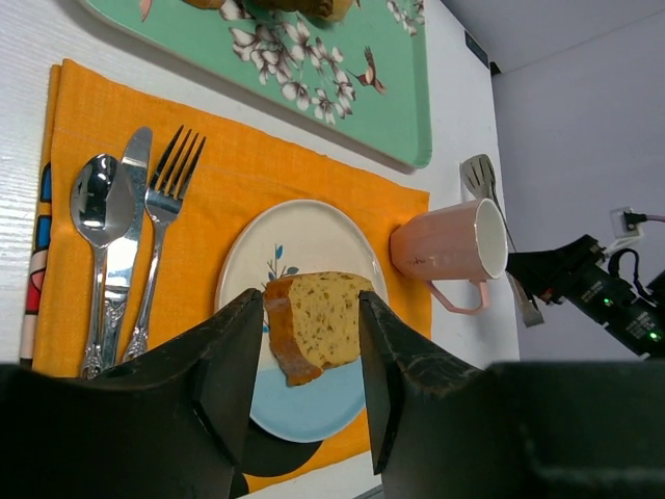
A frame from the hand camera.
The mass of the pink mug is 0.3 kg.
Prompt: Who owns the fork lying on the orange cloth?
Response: The photo cannot show this.

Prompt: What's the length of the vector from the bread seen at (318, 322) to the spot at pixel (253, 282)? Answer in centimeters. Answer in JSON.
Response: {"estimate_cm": 6.3}

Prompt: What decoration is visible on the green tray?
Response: Pale flowers and a bird.

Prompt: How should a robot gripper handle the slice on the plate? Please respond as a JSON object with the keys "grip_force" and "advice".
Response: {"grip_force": "gentle", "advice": "Close the fingers slowly on opposite sides of the slice and lift it without squeezing, as it may crush or crumble."}

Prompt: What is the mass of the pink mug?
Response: 0.3 kg

